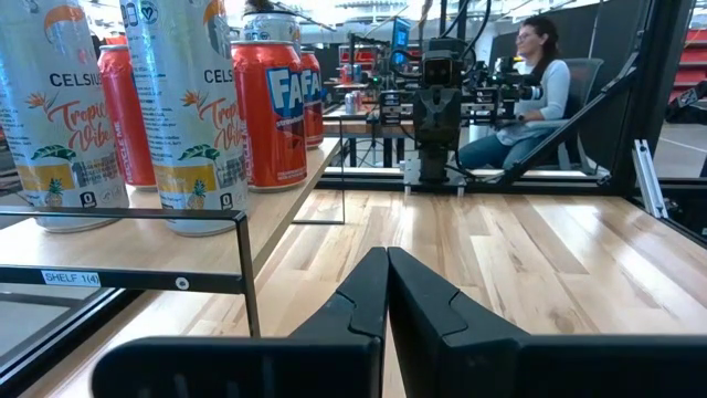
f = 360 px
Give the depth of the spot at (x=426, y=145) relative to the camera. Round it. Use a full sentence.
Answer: Seen from the camera, the spot at (x=426, y=145) lies at a depth of 74 centimetres.
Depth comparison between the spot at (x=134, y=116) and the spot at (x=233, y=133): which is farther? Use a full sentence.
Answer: Looking at the spot at (x=134, y=116) and the spot at (x=233, y=133), the one further back is the spot at (x=134, y=116).
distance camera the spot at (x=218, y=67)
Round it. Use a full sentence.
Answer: The spot at (x=218, y=67) has a depth from the camera of 21 centimetres.
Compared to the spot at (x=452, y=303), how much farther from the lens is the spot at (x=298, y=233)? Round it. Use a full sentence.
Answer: Along the optical axis, the spot at (x=298, y=233) is offset behind the spot at (x=452, y=303) by 51 centimetres.
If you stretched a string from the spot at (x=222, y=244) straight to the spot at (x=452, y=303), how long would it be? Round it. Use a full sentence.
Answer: Measured in 3D, the distance from the spot at (x=222, y=244) to the spot at (x=452, y=303) is 18 centimetres.
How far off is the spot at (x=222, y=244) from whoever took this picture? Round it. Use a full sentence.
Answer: The spot at (x=222, y=244) has a depth from the camera of 22 centimetres.
